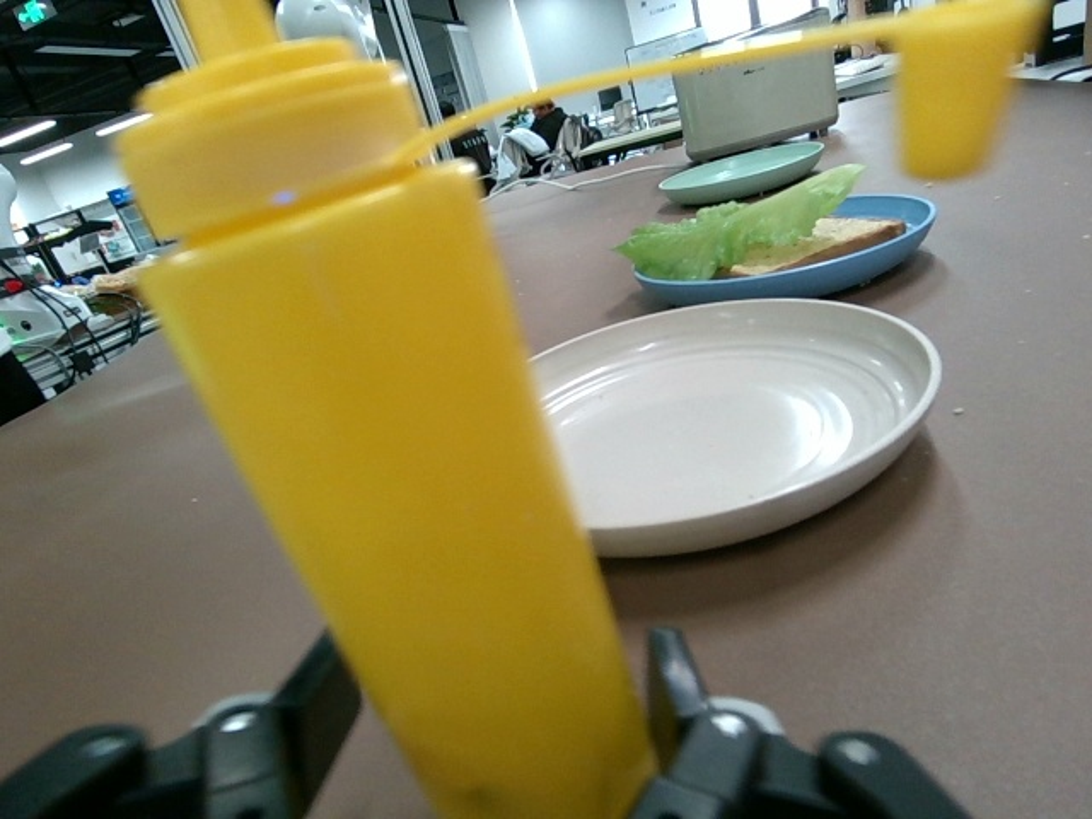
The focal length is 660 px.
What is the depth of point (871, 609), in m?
0.17
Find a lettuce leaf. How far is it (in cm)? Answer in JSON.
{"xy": [691, 248], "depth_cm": 45.3}
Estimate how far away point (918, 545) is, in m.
0.19
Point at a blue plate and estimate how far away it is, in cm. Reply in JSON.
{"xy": [828, 277], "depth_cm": 37.2}
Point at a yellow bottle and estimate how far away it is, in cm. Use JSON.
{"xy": [331, 297], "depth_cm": 7.5}
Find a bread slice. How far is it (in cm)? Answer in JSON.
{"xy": [836, 238], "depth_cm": 42.4}
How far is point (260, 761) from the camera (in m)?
0.10
